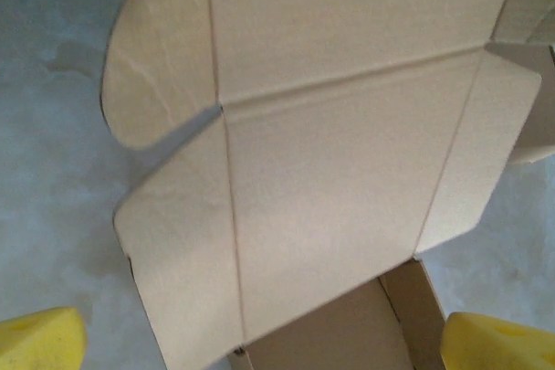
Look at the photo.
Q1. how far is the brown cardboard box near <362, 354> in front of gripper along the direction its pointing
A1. About 0.140 m.

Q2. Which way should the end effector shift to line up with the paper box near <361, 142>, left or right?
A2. Should be right.

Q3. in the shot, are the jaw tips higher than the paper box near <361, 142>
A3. No.

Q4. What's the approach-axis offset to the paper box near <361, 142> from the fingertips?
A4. Something like 0.093 m.

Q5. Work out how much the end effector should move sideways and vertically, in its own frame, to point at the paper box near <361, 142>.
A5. Move 0.045 m right and 0.022 m up.

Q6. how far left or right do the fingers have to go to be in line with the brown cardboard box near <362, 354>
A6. Roughly 0.083 m right.

